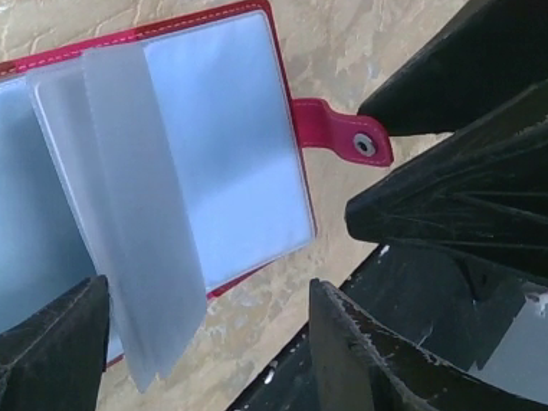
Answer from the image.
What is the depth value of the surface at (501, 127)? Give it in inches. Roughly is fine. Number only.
5

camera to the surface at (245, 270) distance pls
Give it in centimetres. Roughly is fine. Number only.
22

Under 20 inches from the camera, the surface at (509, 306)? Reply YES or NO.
YES

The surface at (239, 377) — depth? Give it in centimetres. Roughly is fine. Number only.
23

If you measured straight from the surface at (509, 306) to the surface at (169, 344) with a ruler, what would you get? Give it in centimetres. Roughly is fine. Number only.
27

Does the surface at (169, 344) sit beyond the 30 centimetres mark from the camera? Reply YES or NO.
NO

